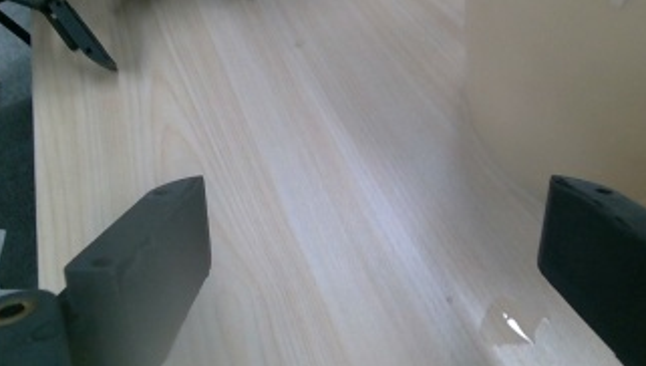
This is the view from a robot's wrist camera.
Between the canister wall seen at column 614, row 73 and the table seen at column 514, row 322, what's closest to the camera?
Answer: The canister wall
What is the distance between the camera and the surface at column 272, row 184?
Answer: 7.6 inches
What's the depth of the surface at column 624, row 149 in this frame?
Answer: 4.7 inches
